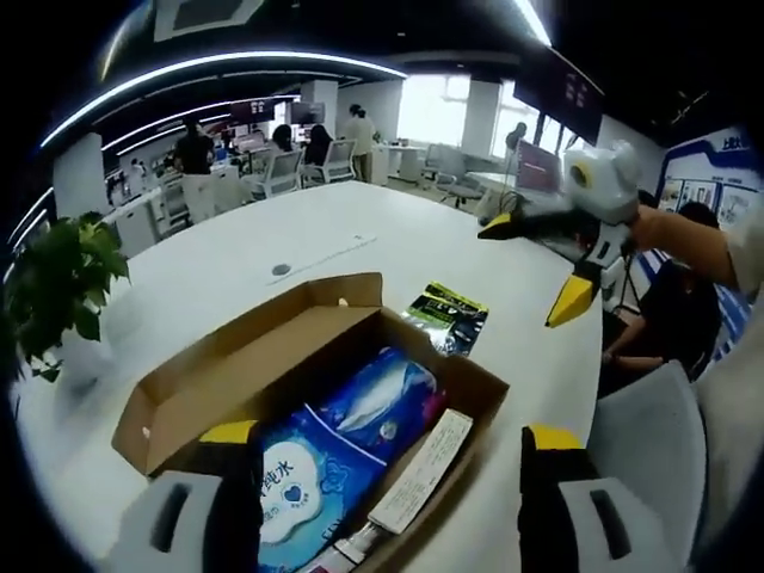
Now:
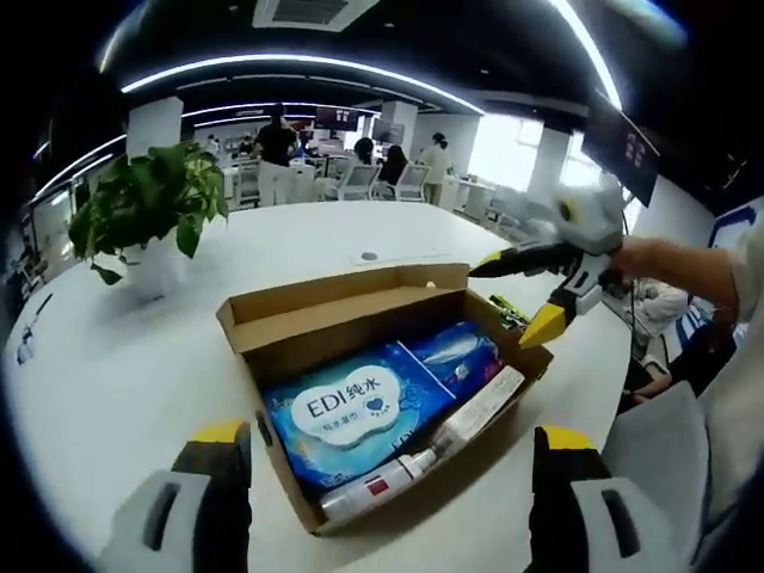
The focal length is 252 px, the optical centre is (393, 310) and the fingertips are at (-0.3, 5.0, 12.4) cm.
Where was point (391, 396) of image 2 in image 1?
[308, 481]
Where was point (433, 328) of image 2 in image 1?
[352, 366]
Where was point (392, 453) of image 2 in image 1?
[324, 543]
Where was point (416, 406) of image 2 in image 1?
[338, 490]
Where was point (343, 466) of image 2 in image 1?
[284, 558]
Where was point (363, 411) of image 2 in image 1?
[283, 503]
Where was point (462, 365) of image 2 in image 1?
[388, 422]
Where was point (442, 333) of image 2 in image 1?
[363, 370]
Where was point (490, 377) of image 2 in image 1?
[429, 424]
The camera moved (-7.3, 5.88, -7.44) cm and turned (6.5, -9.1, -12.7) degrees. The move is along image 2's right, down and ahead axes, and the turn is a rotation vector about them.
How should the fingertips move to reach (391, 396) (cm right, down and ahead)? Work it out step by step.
In image 1: (308, 481)
Lens distortion: too large to triangulate
Estimated depth ~ 23.3 cm
Right of the camera ~ -0.2 cm
Down from the camera ~ 8.3 cm
Offset = (right, down, depth) - fingertips = (-0.2, 8.3, 23.3) - (-0.3, 5.0, 12.4) = (0.1, 3.3, 10.9) cm
Between the fingers? no
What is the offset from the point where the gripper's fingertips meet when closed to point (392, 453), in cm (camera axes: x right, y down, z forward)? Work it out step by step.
In image 1: (324, 543)
Lens distortion: too large to triangulate
Estimated depth ~ 19.1 cm
Right of the camera ~ -0.1 cm
Down from the camera ~ 12.2 cm
Offset = (right, down, depth) - fingertips = (-0.1, 12.2, 19.1) - (-0.3, 5.0, 12.4) = (0.2, 7.2, 6.7) cm
Between the fingers? no
